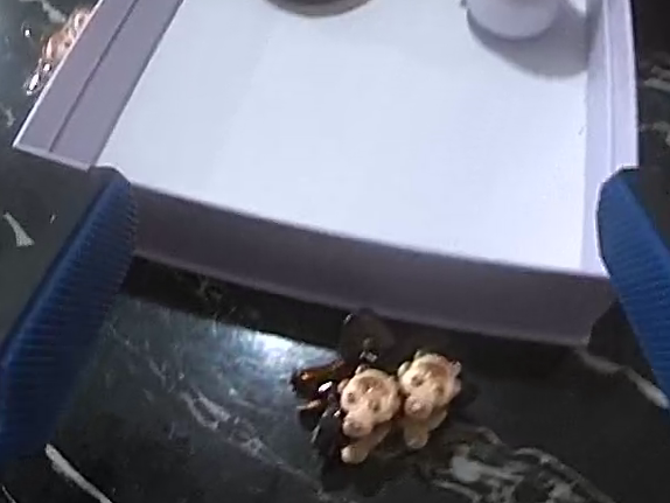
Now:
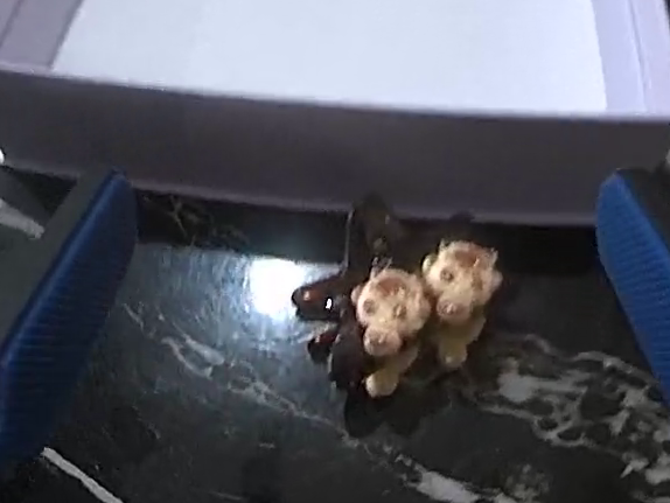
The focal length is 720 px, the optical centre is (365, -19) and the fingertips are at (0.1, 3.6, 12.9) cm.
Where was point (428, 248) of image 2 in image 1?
[405, 357]
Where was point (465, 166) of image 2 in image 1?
[448, 290]
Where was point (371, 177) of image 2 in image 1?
[370, 287]
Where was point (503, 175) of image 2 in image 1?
[479, 300]
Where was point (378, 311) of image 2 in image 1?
[358, 402]
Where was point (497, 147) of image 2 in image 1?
[476, 281]
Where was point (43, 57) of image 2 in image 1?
[96, 137]
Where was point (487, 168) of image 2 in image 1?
[466, 294]
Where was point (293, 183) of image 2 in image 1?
[305, 280]
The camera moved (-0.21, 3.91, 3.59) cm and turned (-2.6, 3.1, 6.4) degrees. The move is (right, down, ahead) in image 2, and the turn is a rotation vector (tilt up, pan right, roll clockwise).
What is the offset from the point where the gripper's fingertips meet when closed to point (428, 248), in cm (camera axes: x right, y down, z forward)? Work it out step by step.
Match in image 1: (405, 357)
Lens distortion: too large to triangulate
Depth by eye ≈ 18.6 cm
Right of the camera ≈ 1.7 cm
Down from the camera ≈ 7.3 cm
Offset = (right, down, depth) - fingertips = (1.7, 7.3, 18.6) - (0.1, 3.6, 12.9) = (1.6, 3.7, 5.7) cm
Would the fingertips close on that exact spot? no
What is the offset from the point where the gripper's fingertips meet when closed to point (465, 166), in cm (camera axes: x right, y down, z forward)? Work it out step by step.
Match in image 1: (448, 290)
Lens distortion: too large to triangulate
Depth by eye ≈ 19.8 cm
Right of the camera = (x - centre x) · depth / focal length = (465 - 365) · 19.8 / 720 = 2.8 cm
Down from the camera = (y - centre y) · depth / focal length = (166 - (-19)) · 19.8 / 720 = 5.1 cm
Offset = (right, down, depth) - fingertips = (2.8, 5.1, 19.8) - (0.1, 3.6, 12.9) = (2.7, 1.5, 6.9) cm
Would the fingertips close on that exact spot? no
